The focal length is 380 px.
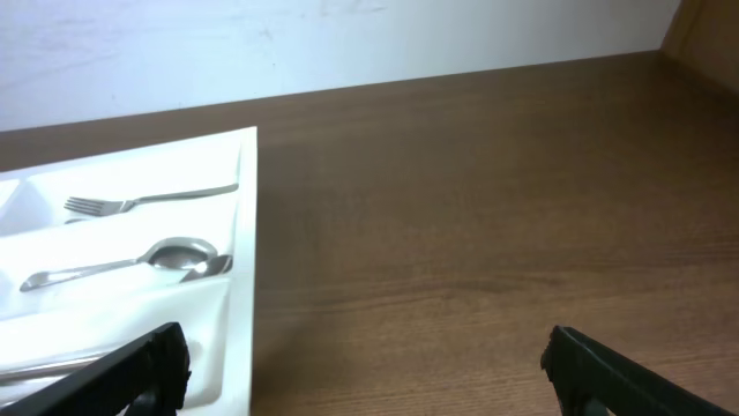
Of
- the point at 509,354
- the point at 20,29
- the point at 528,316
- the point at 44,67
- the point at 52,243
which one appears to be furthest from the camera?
the point at 44,67

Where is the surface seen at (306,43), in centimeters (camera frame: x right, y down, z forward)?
(-9.1, -24.9, 57.1)

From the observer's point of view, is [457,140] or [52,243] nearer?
[52,243]

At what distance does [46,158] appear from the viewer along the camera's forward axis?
53.6 centimetres

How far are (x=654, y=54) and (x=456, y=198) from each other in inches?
19.82

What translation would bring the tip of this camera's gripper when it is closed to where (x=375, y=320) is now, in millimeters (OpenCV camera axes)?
(8, 59, 214)

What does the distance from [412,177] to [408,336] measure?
0.199m

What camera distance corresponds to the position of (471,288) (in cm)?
32.4

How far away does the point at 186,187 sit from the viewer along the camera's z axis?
0.458m

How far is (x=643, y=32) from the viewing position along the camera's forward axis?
0.612m

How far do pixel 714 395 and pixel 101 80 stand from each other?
79.1cm

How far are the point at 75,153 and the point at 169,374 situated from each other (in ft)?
1.985

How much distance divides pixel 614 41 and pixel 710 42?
12.1 centimetres

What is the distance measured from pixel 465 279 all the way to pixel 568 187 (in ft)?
0.570

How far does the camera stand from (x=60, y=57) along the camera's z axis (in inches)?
21.63

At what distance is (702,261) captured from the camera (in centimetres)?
32.4

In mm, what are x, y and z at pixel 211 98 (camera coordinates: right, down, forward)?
(-254, -177, 614)

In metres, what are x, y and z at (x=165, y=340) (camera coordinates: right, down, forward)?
(-0.046, 0.031, 0.085)

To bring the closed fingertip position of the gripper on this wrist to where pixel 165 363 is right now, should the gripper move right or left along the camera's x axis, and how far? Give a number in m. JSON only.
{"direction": "left", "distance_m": 0.046}

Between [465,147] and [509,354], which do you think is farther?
[465,147]

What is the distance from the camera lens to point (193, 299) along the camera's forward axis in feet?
0.971

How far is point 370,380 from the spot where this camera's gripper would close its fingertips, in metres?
0.203

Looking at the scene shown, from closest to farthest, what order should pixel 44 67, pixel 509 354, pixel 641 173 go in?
pixel 509 354 → pixel 641 173 → pixel 44 67

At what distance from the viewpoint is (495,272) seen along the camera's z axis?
1.094 ft

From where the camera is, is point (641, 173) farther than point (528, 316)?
Yes

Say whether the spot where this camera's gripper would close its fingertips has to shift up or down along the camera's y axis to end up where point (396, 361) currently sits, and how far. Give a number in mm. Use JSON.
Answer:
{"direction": "down", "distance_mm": 82}

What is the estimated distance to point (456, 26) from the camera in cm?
57.6
